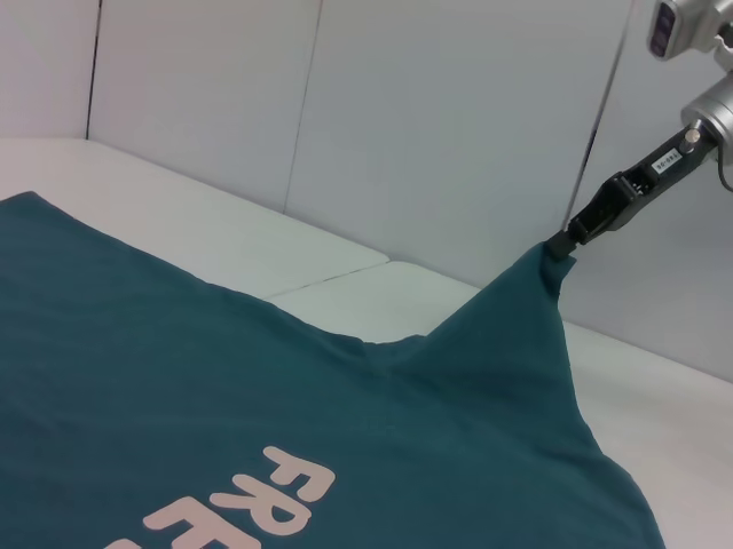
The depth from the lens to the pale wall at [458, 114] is 0.847 metres.
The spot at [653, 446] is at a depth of 0.558 metres.
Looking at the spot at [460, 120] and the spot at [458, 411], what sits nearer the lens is the spot at [458, 411].
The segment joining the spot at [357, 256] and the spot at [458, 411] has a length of 0.396 metres.
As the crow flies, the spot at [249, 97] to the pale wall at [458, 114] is 0.316 metres.
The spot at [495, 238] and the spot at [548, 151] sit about 0.119 metres from each other.
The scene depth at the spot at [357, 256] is 0.880 metres.
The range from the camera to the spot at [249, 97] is 0.989 metres.
